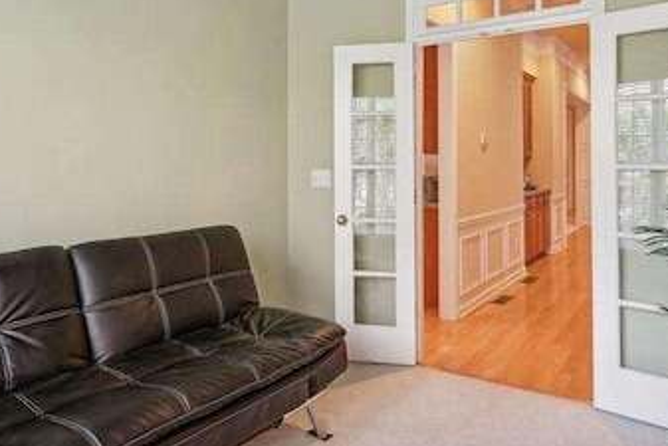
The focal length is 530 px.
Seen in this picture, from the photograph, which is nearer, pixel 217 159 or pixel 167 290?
pixel 167 290

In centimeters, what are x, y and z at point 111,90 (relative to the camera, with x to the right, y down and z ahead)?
(-119, -72, 271)

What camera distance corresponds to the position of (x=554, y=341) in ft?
13.3

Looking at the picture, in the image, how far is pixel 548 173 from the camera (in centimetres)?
769

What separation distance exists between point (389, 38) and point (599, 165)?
153cm

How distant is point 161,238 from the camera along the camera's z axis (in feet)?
8.83

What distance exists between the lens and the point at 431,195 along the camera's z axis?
475cm

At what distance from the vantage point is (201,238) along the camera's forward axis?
2.85 meters

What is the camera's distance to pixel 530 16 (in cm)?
297

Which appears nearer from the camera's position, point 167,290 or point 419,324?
point 167,290

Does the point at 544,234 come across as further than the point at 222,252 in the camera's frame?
Yes

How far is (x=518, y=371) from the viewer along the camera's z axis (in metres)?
3.55

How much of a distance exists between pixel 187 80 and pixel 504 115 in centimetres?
368

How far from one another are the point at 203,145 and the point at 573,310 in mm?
3531

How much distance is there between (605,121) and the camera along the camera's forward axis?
280 centimetres

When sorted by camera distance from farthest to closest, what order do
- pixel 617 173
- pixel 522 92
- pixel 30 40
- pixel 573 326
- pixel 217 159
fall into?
pixel 522 92, pixel 573 326, pixel 217 159, pixel 617 173, pixel 30 40

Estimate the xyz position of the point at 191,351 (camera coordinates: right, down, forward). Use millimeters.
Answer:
(-629, 546, 2384)

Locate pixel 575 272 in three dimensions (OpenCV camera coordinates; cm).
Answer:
(281, 53, 638)

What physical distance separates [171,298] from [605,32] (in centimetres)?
262

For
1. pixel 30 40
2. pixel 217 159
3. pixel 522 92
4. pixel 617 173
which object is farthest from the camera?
pixel 522 92

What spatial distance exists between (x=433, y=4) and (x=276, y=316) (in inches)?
85.4

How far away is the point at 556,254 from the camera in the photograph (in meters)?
7.50

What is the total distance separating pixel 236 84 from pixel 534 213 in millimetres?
4737
